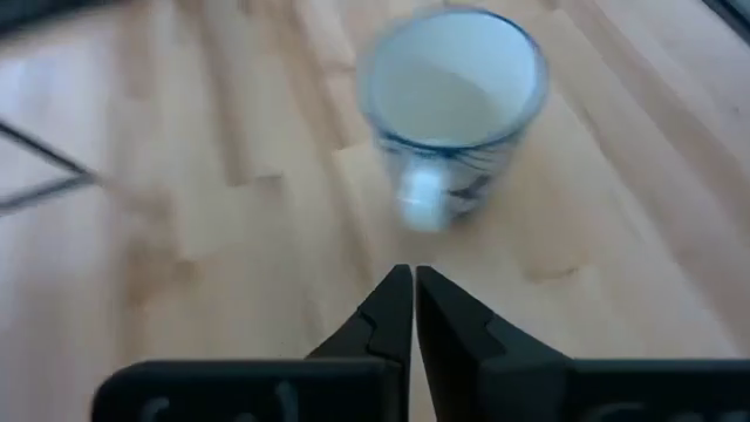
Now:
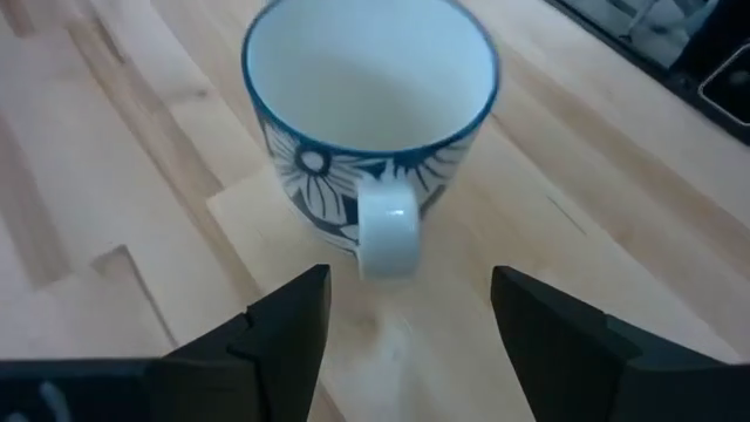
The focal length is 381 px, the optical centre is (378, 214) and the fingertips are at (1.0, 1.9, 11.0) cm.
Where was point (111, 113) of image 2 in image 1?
[287, 78]
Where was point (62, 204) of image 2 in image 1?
[251, 134]
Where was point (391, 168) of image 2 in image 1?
[436, 157]
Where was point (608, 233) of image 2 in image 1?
[666, 246]
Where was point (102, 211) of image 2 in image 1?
[273, 144]
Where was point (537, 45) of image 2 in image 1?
[669, 51]
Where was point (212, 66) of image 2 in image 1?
[362, 49]
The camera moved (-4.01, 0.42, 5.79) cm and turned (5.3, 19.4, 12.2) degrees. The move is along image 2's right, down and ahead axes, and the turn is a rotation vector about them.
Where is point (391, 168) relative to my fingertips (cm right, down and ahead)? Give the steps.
Match in image 1: (436, 157)
Lens distortion: small
With the camera's turn undone = (436, 157) rotated by (-5.3, -19.4, -12.2) degrees = (297, 195)
Disparity in x = 297 - 391 = -94 px
Pixels from centre = 297 - 378 = -81 px
Depth = (focal length · move right - pixels from centre · move ahead) / disparity = (381 · (-4.01) - (-81) · 5.79) / (-94) = (-1527.81 - (-468.99)) / (-94) = -1058.82 / (-94) = 11.3 cm
Right of the camera = (x - centre x) · depth / focal length = (391 - 378) · 11.3 / 381 = 0.4 cm
Down from the camera = (y - centre y) · depth / focal length = (168 - 214) · 11.3 / 381 = -1.4 cm
From the fingertips = (right, down, depth) - fingertips = (0.4, -1.4, 11.3) - (1.0, 1.9, 11.0) = (-0.6, -3.3, 0.3) cm
If I closed now, would that point be between the fingertips? no
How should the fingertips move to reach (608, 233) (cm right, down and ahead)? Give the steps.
Match in image 1: (666, 246)
Lens distortion: small
With the camera's turn undone = (666, 246) rotated by (-5.3, -19.4, -12.2) degrees = (505, 234)
Disparity in x = 505 - 608 = -103 px
Pixels from centre = 505 - 378 = 127 px
Depth = (focal length · move right - pixels from centre · move ahead) / disparity = (381 · (-4.01) - 127 · 5.79) / (-103) = (-1527.81 - 735.33) / (-103) = -2263.14 / (-103) = 22.0 cm
Right of the camera ≈ 13.5 cm
Down from the camera ≈ 1.1 cm
From the fingertips = (right, down, depth) - fingertips = (13.5, 1.1, 22.0) - (1.0, 1.9, 11.0) = (12.5, -0.8, 11.0) cm
If I closed now, would that point be between the fingertips? no
